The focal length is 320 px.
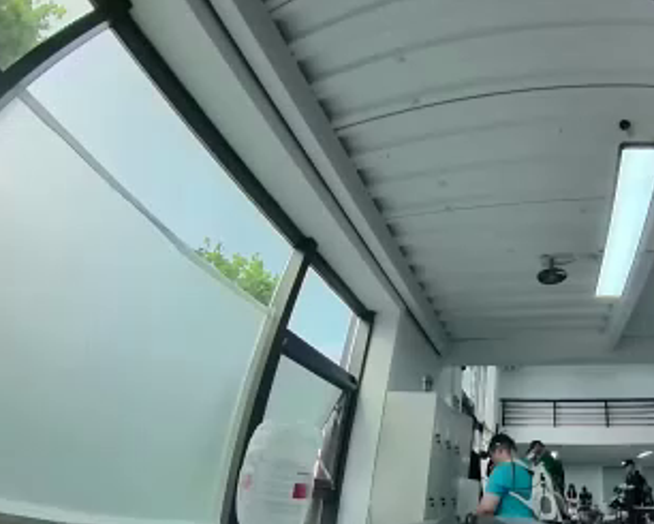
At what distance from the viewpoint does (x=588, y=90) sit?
1.20m

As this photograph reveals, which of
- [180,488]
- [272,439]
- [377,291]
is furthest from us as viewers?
[377,291]

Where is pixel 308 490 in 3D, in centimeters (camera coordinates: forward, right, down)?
(104.8, -12.7, 82.3)

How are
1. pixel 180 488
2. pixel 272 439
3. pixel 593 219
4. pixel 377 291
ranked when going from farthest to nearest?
pixel 377 291, pixel 593 219, pixel 180 488, pixel 272 439

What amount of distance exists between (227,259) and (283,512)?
4.182 ft

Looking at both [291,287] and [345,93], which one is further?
[291,287]

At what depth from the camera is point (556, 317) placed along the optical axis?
98.37 inches

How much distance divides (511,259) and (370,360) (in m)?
1.38

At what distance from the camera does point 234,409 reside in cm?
166.4

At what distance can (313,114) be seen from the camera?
5.970 ft

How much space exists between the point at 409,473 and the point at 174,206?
6.660 ft

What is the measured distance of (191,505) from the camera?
130.3 cm

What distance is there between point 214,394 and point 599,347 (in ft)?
10.99

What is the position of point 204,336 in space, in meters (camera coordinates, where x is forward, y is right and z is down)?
(1.640, -0.613, 0.337)

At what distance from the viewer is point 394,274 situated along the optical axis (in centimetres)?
251.4

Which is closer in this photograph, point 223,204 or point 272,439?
point 272,439

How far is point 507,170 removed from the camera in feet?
5.59

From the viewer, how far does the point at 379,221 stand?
232.0 centimetres

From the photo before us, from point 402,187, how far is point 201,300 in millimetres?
1329

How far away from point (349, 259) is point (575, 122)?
1.64 m

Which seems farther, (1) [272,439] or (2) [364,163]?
(2) [364,163]

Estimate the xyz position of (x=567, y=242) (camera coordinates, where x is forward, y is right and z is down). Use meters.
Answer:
(1.863, 1.610, -0.231)

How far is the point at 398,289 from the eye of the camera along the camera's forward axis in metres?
2.63
